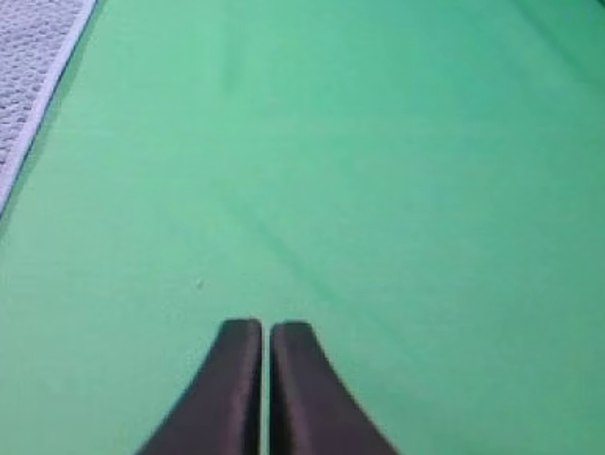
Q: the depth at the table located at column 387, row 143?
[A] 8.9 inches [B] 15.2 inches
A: [B]
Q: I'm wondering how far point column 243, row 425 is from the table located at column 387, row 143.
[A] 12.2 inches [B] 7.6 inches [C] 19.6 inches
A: [A]
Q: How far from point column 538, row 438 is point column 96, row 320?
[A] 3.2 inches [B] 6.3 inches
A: [B]
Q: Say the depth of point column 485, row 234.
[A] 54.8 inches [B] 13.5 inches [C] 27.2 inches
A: [B]
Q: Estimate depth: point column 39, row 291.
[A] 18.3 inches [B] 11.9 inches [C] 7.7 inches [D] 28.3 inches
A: [B]
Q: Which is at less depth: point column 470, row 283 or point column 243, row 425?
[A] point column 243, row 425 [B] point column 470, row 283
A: [A]
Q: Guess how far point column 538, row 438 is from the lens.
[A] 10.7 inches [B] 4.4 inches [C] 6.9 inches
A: [A]
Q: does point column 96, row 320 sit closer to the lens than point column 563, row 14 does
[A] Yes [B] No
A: [A]
